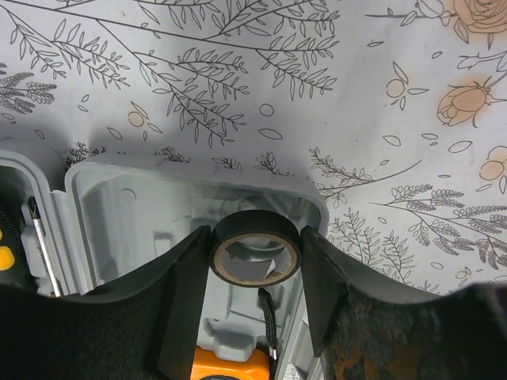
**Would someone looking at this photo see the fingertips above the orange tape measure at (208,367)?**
yes

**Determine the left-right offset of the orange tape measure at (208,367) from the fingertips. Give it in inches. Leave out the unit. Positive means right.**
-1.2

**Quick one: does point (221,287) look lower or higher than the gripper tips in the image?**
lower

